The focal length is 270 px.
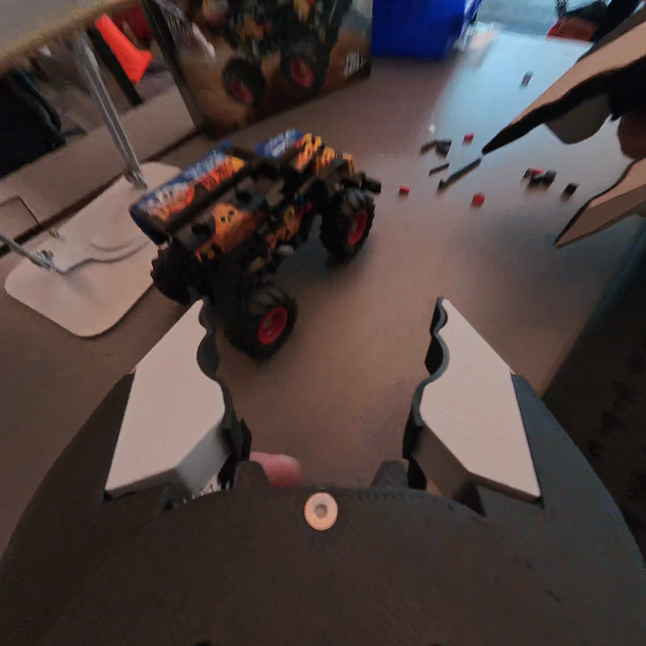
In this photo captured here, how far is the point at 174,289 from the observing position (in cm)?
21.7

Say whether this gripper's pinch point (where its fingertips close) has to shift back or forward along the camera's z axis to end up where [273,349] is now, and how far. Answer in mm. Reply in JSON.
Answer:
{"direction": "forward", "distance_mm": 62}

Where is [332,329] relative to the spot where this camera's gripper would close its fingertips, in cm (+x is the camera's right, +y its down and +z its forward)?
(0.8, 2.1, 7.3)

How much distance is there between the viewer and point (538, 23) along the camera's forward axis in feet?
6.352

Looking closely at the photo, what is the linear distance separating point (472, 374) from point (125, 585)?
0.090 metres

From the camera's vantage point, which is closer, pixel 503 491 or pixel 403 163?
pixel 503 491

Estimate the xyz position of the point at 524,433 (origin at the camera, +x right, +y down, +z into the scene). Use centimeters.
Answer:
(4.9, 2.7, 6.6)

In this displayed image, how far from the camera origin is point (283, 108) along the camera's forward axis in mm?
389

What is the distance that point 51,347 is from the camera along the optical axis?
0.810ft

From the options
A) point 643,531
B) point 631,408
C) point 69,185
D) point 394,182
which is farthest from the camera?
point 69,185

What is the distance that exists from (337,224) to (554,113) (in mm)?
174

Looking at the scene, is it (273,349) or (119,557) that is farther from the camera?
(273,349)

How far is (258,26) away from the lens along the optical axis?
0.313 meters

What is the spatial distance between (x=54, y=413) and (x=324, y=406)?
0.713ft

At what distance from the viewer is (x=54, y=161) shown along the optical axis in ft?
1.331

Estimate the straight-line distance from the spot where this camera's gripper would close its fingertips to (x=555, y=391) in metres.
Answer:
0.163

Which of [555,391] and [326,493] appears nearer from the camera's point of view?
[326,493]

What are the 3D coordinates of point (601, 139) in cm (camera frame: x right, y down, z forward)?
(30.2, -19.9, 29.3)

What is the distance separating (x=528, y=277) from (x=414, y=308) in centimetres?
9.8

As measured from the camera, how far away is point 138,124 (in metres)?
0.428

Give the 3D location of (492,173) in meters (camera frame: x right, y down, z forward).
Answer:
(0.180, -0.159, 0.288)

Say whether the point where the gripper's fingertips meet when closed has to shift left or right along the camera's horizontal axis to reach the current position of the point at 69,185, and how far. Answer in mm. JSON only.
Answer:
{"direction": "left", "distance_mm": 345}

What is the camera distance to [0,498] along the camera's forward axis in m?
0.192

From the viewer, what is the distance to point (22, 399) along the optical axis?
0.226 meters

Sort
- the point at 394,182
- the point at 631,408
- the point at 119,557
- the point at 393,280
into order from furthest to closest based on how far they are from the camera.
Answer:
the point at 394,182, the point at 393,280, the point at 631,408, the point at 119,557

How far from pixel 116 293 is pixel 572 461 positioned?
33.4cm

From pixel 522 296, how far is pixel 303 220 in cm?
18.6
